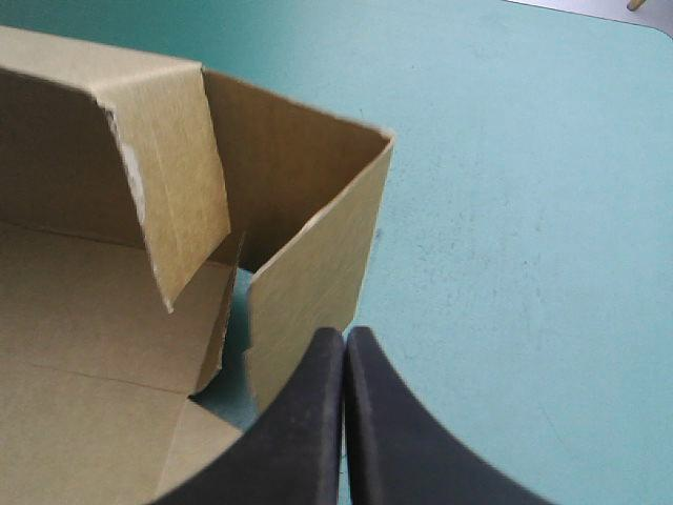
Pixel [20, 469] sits 34 cm from the camera.
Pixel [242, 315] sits 42 cm from the camera.
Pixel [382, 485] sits 6 cm from the camera.
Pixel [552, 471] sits 38 cm from the camera.
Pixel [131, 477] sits 34 cm from the camera.
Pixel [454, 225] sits 48 cm from the camera.
